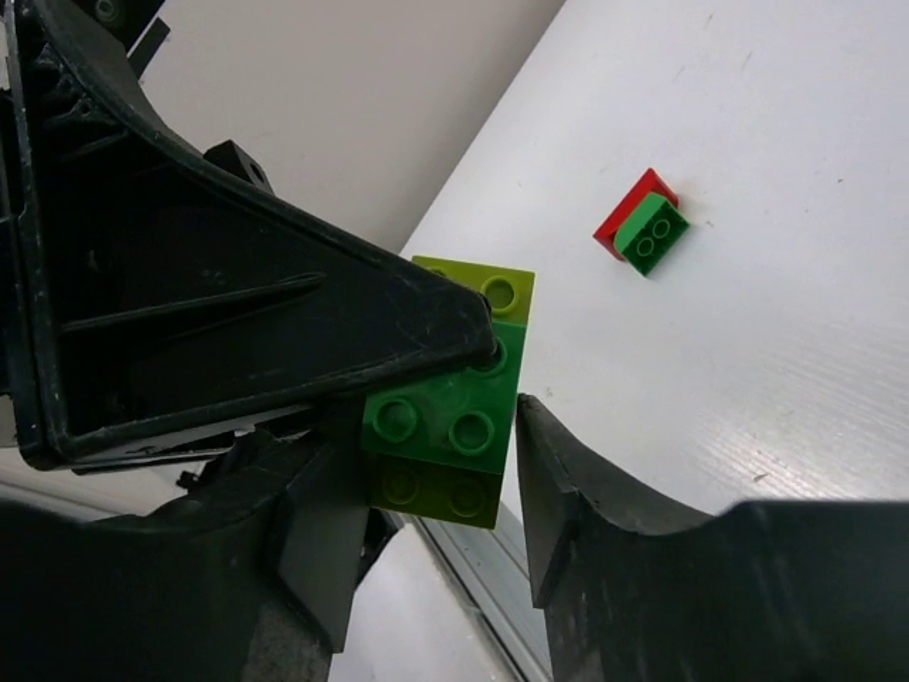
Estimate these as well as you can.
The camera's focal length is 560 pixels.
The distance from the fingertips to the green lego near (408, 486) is 2.9cm.
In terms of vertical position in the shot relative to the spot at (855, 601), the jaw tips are further up.
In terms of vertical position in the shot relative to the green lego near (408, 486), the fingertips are further up.
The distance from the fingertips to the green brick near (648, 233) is 28.5cm.
